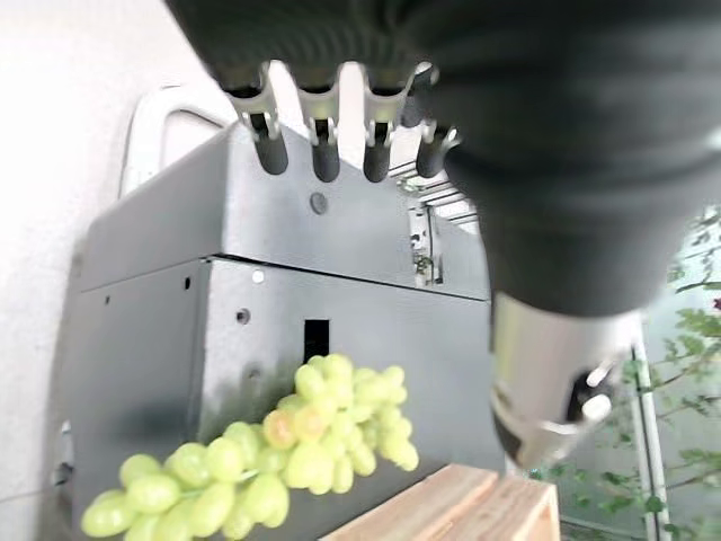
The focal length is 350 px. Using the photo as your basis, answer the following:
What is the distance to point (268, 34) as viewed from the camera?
0.068 metres

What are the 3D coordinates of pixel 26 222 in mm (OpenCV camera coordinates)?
(-511, -102, 530)

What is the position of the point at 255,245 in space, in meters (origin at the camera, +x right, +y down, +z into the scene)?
(-0.095, -0.039, 0.301)

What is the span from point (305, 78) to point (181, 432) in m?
0.253

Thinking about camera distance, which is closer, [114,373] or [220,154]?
[220,154]

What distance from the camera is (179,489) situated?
0.704 ft

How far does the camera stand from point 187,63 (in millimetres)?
776

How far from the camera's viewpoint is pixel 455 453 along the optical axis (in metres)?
0.537

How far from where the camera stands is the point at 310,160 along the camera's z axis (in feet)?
1.237

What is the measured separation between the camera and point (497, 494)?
16.05 inches

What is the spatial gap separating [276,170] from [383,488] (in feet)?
1.187

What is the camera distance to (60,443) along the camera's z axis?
1.619ft

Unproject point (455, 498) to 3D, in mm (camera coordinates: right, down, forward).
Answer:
(99, 233, 397)

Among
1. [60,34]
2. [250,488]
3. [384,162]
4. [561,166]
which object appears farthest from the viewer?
[60,34]

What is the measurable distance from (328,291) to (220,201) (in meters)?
0.135

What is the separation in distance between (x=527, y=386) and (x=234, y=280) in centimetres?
25.3

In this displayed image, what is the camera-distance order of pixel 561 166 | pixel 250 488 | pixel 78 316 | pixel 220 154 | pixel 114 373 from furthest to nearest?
1. pixel 78 316
2. pixel 114 373
3. pixel 220 154
4. pixel 250 488
5. pixel 561 166

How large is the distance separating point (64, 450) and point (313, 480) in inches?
17.90

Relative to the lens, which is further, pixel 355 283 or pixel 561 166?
pixel 355 283

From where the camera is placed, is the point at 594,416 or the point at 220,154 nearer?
the point at 594,416

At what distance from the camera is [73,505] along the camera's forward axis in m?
0.384

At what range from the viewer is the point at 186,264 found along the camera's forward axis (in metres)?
0.298

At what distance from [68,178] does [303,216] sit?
0.492 m
